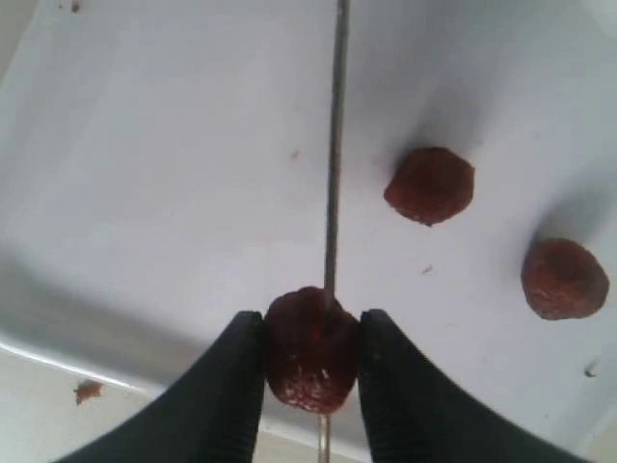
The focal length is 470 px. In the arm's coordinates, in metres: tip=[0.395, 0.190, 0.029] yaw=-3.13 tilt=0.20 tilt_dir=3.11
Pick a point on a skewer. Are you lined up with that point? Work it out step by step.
Skewer: pixel (335, 146)
Spot straight below the gripper: (313, 346)
Gap right in the image ≈ 0.016 m
Gap up in the image ≈ 0.041 m
Image right, in the arm's axes = (cos(yaw), sin(yaw)) = (cos(-3.13), sin(-3.13)) = (-1.000, -0.012)
Image up, in the arm's axes = (-sin(yaw), cos(yaw)) = (0.012, -1.000)
Move = gap right × image right + gap up × image up = 0.016 × (-1.000, -0.012) + 0.041 × (0.012, -1.000) = (-0.016, -0.041) m
Goal = tip + move = (0.395, 0.190) + (-0.016, -0.041) = (0.379, 0.149) m
Length of the move = √((-0.016)² + (-0.041)²) = 0.044 m
Lined up (within 0.02 m)? 0.044 ≥ 0.02, so no
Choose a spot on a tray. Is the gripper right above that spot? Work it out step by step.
Tray: pixel (174, 146)
Spot straight below the gripper: (313, 346)
Gap right in the image ≈ -0.033 m
Gap up in the image ≈ 0.041 m
Image right, in the arm's axes = (cos(yaw), sin(yaw)) = (cos(-3.13), sin(-3.13)) = (-1.000, -0.012)
Image up, in the arm's axes = (-sin(yaw), cos(yaw)) = (0.012, -1.000)
Move = gap right × image right + gap up × image up = -0.033 × (-1.000, -0.012) + 0.041 × (0.012, -1.000) = (0.033, -0.041) m
Goal = tip + move = (0.395, 0.190) + (0.033, -0.041) = (0.428, 0.149) m
Length of the move = √(0.033² + (-0.041)²) = 0.053 m
Lined up (within 0.02 m)? 0.053 ≥ 0.02, so no
